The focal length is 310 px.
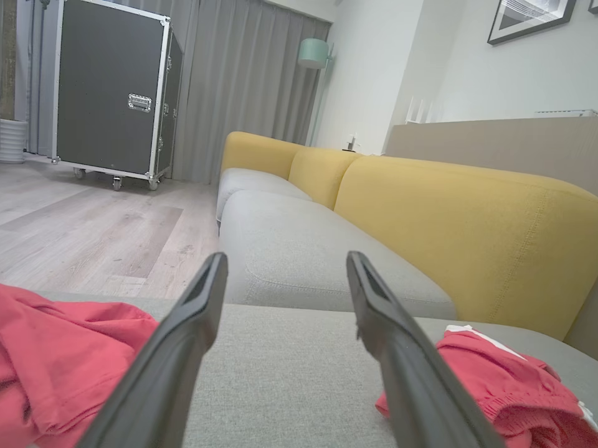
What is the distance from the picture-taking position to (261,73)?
3.370 meters

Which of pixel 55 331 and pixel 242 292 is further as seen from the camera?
pixel 242 292

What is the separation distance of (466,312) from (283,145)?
2.282 metres

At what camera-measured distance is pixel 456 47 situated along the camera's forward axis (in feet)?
6.104

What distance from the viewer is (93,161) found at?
2.192 metres

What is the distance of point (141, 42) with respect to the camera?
208.7 centimetres

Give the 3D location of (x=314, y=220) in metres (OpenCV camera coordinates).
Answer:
(0.059, -0.012, 1.146)

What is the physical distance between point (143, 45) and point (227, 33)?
1360 millimetres

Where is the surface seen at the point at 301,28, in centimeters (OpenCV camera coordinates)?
(2.3, -212.9, 336.8)

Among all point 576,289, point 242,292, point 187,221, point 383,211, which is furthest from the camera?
point 187,221

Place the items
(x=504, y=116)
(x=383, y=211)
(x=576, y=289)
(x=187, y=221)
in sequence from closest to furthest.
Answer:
(x=576, y=289)
(x=383, y=211)
(x=504, y=116)
(x=187, y=221)

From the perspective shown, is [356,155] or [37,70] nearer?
[356,155]

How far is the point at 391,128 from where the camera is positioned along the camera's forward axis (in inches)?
75.61

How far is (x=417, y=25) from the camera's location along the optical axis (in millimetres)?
1803

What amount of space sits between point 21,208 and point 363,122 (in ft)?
7.149

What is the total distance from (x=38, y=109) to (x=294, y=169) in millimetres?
2619

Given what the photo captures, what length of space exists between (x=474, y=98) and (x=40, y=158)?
11.851 feet

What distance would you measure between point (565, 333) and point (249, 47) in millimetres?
3520

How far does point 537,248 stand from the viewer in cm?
70.1

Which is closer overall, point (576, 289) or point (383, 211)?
point (576, 289)

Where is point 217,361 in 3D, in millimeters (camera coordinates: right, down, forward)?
(-82, 139, 295)

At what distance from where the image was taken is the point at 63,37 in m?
1.955

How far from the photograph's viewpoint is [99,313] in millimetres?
283
